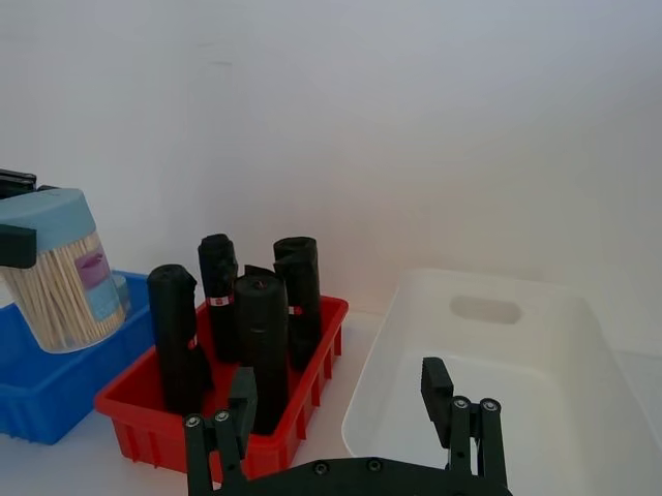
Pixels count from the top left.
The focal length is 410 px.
what is distance of the red bin at (155, 436) to the camera
In centimetres, please. Answer in a sentence.
Answer: The range from the camera to the red bin at (155, 436) is 35.0cm.
Is the white box at (465, 280) nearer the camera than the blue box at (41, 404), or is it the reverse? Answer in a sentence.
Answer: Looking at the white box at (465, 280) and the blue box at (41, 404), the camera sits closer to the blue box.
Report the depth difference of pixel (136, 248) with respect to pixel (497, 326). In centimetres, please. Answer in a sentence.
Answer: With pixel (497, 326) set to zero depth, pixel (136, 248) sits at 23.6cm.
distance from camera to pixel (482, 165)? In centimetres, please. Answer in a sentence.
Answer: Pixel (482, 165) appears at a camera distance of 49.2cm.
Which is at a greater distance from the camera, pixel (275, 368) or pixel (418, 279)? Answer in a sentence.
Answer: Between pixel (275, 368) and pixel (418, 279), the one lying at greater depth is pixel (418, 279).
Need the closer of pixel (67, 130) and pixel (109, 422) to the camera. Answer in a sentence.
Answer: Comparing how far pixel (67, 130) and pixel (109, 422) are from the camera, the nearer is pixel (109, 422).
What's the distance between the red bin at (155, 436) and the blue box at (41, 404)? In centimetres, please. Answer in a sentence.
Answer: The estimated distance from the blue box at (41, 404) to the red bin at (155, 436) is 11.5cm.
